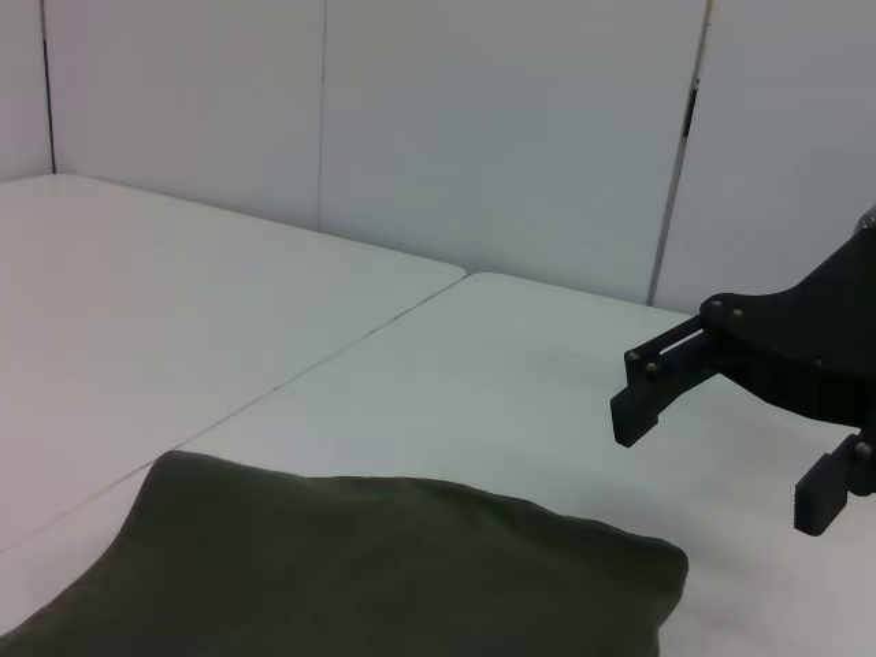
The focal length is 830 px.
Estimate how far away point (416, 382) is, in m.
0.59
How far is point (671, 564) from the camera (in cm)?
39.0
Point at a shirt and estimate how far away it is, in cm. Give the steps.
Pixel: (342, 575)
Opposite edges: (103, 554), (683, 554)
Apparent size = 683 - 103 = 580 px
Actual size ≈ 26.9 cm
Depth = focal length × actual size / apparent size = 830 × 26.9 / 580 = 38.5 cm
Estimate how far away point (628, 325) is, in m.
0.74
